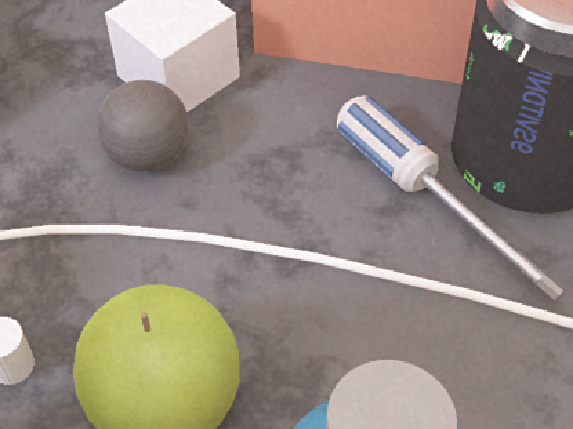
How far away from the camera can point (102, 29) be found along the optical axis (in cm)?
52.3

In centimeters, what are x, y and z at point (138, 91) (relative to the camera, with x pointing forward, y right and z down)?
(43.7, -6.6, -5.5)

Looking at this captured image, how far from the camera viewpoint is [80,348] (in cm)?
35.8

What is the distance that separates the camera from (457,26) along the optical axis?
1.529 ft

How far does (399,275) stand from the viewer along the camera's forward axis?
424 millimetres

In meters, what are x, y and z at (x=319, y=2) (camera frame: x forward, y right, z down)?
(0.473, 0.016, -0.102)

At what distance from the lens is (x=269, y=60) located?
50.7cm

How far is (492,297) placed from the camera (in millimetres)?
418

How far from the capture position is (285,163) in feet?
1.530

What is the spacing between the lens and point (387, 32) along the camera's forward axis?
47.9 centimetres

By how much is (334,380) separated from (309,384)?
10 mm

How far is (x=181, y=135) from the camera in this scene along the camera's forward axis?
445mm

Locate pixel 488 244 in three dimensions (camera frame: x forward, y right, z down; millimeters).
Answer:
(438, 87, 13)
